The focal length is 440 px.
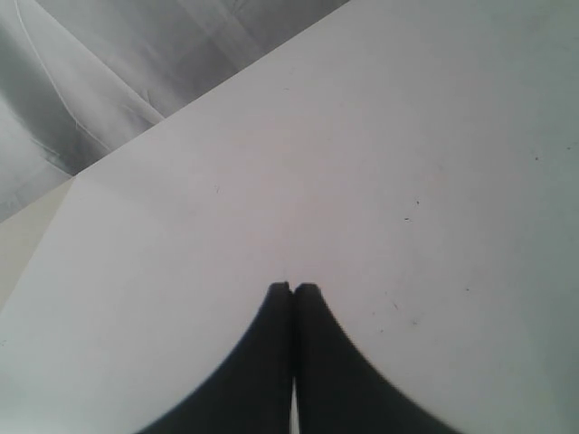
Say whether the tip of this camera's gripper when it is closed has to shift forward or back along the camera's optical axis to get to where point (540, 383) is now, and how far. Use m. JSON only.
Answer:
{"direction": "forward", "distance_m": 0.085}

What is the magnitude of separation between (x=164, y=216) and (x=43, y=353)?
7.53 inches

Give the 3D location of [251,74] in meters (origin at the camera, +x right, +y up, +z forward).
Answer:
(-0.058, 0.193, 0.705)

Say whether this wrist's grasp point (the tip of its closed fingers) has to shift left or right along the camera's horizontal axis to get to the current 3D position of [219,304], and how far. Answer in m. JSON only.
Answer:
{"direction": "left", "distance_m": 0.060}

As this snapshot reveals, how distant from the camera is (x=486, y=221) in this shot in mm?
279

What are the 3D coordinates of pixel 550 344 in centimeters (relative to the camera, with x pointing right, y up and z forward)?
(12.4, -7.0, 21.3)

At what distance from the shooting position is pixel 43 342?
1.637 ft

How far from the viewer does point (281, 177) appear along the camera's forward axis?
449mm

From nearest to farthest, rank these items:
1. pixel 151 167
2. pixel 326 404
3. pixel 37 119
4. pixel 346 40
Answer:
pixel 326 404 → pixel 346 40 → pixel 151 167 → pixel 37 119

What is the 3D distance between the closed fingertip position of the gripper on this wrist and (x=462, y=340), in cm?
15.5

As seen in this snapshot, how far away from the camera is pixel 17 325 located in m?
0.57

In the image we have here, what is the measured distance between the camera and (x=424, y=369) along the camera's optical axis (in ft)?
0.78

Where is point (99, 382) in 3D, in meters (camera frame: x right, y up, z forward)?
(-0.166, -0.163, 0.395)

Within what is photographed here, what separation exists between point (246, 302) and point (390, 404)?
0.30 meters

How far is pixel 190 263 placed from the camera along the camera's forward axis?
0.44 metres

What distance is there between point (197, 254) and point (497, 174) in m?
0.28

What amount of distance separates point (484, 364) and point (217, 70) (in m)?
0.69

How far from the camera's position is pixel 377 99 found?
448 millimetres

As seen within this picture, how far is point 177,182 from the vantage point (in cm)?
58.8

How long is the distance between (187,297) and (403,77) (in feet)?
0.98

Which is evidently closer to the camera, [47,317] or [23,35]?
[47,317]

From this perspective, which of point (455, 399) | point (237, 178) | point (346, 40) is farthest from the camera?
point (346, 40)

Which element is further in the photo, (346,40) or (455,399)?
(346,40)

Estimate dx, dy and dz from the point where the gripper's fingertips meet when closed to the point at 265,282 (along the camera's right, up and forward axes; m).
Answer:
(-0.020, -0.037, 0.238)

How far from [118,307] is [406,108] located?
0.35m

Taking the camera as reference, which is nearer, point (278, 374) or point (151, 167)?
point (278, 374)

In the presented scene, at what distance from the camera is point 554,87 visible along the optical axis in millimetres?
324
